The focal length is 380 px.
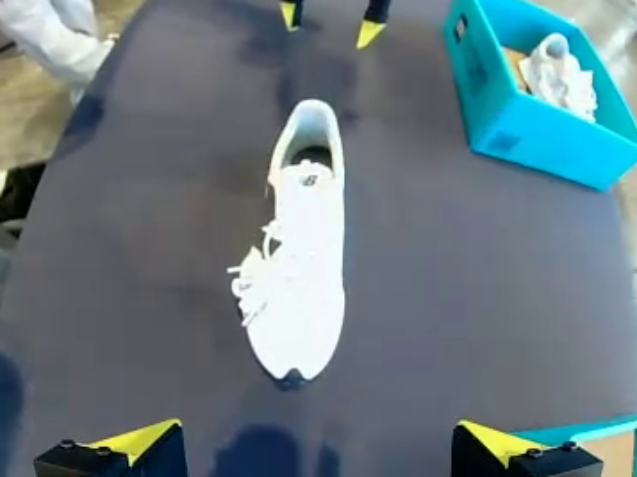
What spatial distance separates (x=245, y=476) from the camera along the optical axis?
1.075 ft

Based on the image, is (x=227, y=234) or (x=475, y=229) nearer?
(x=227, y=234)

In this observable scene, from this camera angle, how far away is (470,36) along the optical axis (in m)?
0.56

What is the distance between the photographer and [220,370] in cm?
37.3

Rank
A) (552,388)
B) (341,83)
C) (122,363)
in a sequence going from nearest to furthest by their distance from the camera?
(122,363)
(552,388)
(341,83)

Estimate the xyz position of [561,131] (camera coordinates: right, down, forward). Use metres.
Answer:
(0.355, -0.172, 0.460)

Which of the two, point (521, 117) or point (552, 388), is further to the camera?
point (521, 117)

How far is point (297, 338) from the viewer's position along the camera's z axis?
33.7 centimetres

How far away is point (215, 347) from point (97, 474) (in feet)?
1.11

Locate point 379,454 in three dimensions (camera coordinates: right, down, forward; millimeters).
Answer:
(66, 229, 351)

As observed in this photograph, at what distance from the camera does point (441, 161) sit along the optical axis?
0.53 m

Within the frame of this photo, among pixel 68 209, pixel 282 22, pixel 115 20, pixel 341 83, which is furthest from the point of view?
pixel 115 20

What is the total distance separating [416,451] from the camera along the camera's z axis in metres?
0.36

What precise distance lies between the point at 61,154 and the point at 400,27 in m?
0.66

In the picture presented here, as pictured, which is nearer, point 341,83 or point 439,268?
point 439,268

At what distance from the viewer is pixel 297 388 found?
0.37 meters

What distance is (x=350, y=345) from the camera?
40.0 cm

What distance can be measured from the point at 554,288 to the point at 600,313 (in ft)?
0.35

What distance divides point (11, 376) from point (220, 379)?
28.5 centimetres

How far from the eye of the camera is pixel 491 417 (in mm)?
379

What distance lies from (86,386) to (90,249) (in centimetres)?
17.0

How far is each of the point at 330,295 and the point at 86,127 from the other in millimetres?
463

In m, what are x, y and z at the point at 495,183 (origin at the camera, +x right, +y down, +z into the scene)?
(0.266, -0.091, 0.525)
